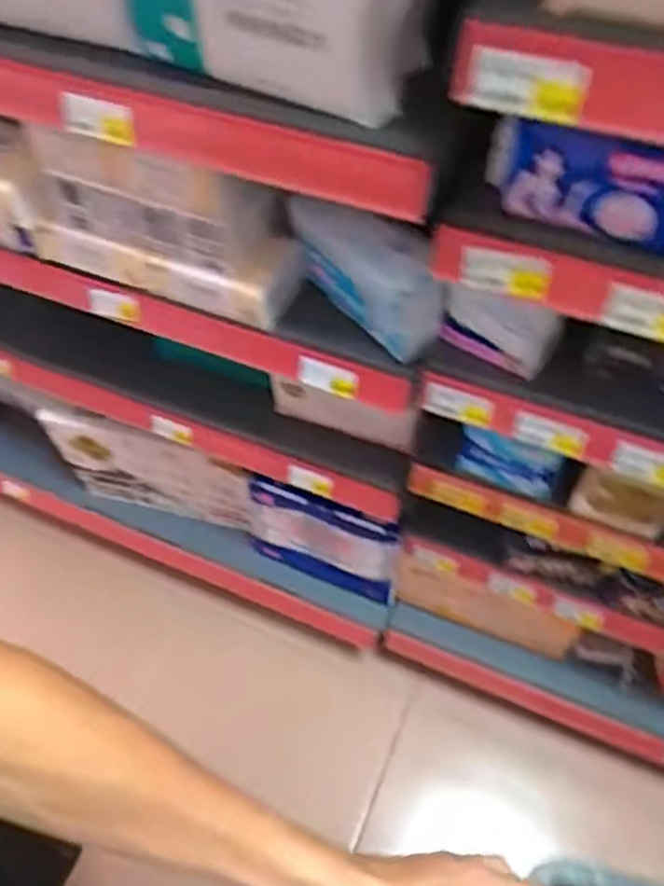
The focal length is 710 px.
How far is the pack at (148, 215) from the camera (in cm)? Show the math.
Endpoints: (38, 178), (305, 261)
Real size ~ 27.7 cm
Apparent size = sqrt((305 - 38)**2 + (261 - 178)**2) = 280 px
Distance = focal length * real size / apparent size = 710 * 27.7 / 280 = 70.2 cm
